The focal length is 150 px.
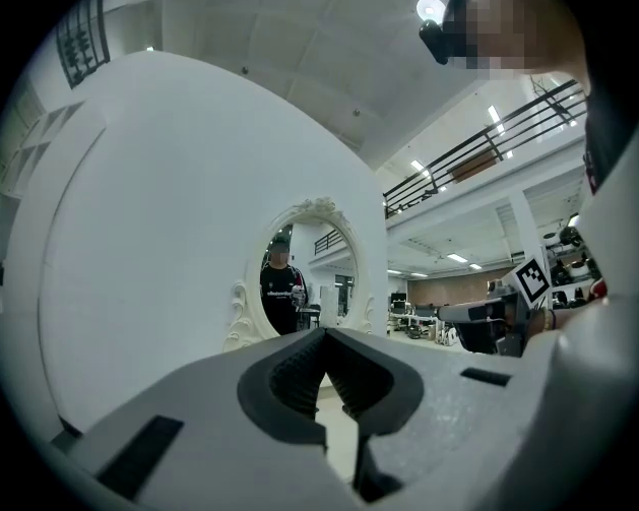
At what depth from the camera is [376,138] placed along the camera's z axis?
375.9 centimetres

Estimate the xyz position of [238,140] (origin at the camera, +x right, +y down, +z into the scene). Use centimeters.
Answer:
(-39.7, -56.0, 59.4)

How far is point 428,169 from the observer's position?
252.5 centimetres

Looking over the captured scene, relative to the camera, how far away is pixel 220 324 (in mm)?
451

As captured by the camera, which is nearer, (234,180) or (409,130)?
(234,180)

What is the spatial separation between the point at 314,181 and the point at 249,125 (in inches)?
19.29

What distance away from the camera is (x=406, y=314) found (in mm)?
5230

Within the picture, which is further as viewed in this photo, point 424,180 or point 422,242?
point 422,242

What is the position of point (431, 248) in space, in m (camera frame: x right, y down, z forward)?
(3.234, -0.205, 3.864)

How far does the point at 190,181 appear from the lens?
1.579 feet

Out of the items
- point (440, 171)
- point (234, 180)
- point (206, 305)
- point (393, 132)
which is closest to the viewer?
point (206, 305)

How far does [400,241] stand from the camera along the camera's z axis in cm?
327.0

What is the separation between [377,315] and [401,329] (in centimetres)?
595.2

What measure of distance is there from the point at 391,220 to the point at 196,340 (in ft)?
11.626

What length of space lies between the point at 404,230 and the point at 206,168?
3251 mm

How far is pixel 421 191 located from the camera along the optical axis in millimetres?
3004

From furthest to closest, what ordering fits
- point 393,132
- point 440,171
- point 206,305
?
point 393,132 > point 440,171 > point 206,305

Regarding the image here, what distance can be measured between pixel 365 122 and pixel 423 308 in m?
6.413

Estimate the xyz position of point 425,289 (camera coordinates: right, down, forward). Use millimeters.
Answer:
(4560, 1456, 5784)

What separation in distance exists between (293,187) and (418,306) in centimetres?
623.4

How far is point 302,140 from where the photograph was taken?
2.552 ft

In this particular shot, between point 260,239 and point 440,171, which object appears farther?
point 440,171

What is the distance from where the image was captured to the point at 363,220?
847 mm
